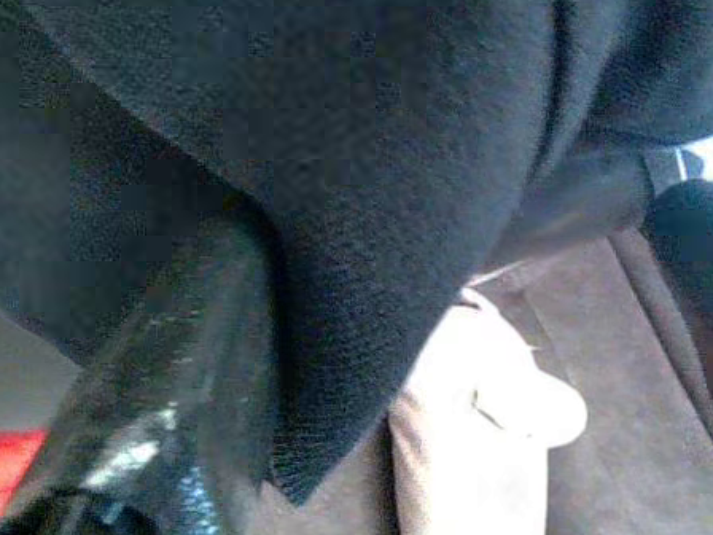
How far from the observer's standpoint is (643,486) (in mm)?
678

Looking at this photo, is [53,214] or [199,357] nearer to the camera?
[199,357]

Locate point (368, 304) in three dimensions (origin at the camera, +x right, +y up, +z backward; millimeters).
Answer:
(1, -5, -78)

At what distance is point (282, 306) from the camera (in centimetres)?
8.0

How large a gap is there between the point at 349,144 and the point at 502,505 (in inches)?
22.96

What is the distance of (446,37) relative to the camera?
6.6 cm

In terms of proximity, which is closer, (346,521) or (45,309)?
(45,309)

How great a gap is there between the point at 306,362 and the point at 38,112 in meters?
0.075

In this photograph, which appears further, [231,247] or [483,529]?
[483,529]

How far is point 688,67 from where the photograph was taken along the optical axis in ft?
0.311

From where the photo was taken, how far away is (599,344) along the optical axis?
2.460 ft

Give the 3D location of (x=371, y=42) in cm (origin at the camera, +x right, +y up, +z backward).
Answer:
(0.2, 2.4, -6.8)

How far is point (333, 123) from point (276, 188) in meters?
0.011

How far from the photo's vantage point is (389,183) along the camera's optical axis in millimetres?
72

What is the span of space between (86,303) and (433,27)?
0.086 meters

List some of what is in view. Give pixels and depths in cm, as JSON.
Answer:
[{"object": "white tag", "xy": [479, 395], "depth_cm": 64.7}]

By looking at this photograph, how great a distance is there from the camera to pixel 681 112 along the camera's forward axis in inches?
4.09

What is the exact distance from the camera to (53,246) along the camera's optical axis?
12.3 cm
